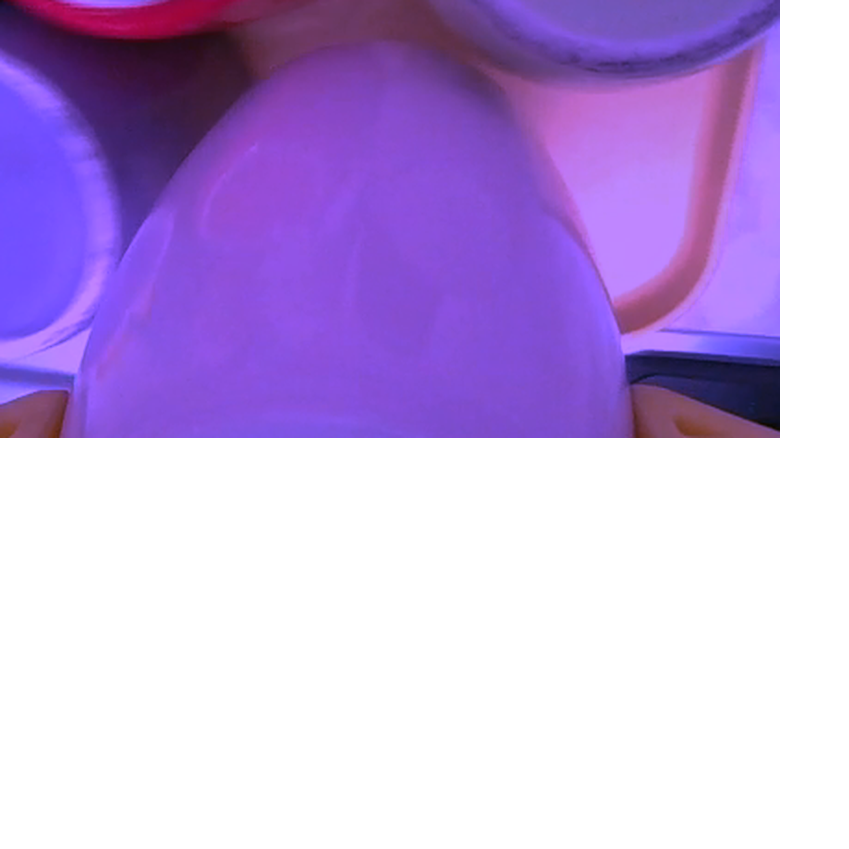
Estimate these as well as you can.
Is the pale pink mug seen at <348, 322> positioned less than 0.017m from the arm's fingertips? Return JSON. {"result": false}
